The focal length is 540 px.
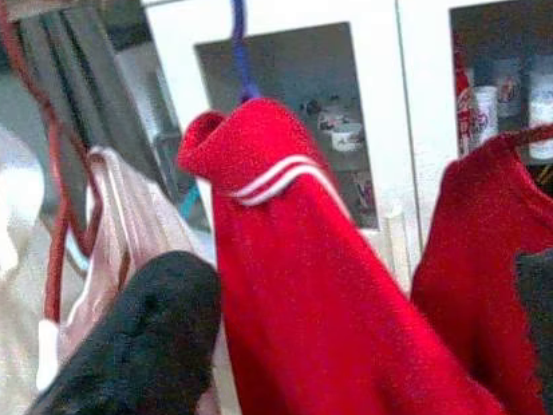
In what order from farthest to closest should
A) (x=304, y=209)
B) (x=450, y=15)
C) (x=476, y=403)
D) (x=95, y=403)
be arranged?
(x=450, y=15) > (x=304, y=209) > (x=476, y=403) > (x=95, y=403)

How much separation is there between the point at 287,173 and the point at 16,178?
11.31 inches

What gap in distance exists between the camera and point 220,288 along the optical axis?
0.103 metres

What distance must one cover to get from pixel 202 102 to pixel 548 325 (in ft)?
2.552

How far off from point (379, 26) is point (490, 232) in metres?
0.457

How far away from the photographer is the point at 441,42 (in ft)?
2.122

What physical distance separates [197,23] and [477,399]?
719mm

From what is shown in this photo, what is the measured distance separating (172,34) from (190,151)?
60.8cm

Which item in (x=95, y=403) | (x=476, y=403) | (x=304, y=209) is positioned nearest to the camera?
(x=95, y=403)

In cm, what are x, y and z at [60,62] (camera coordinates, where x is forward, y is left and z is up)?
(118.9, 45.0, 30.5)

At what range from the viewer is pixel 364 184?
839 mm

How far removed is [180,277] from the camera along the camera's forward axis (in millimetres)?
89

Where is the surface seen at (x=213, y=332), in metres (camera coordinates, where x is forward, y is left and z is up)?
(0.096, 0.011, -0.022)

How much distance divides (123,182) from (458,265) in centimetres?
21.5

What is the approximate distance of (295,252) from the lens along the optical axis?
0.196m

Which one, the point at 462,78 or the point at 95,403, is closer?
the point at 95,403

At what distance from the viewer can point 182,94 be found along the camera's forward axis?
834mm

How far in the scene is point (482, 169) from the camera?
0.276m

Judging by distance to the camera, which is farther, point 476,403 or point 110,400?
point 476,403

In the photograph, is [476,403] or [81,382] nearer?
[81,382]

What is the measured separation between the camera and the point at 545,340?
0.089 meters

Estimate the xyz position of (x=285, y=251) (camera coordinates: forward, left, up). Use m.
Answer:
(0.201, -0.004, -0.016)

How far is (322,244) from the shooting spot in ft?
0.601
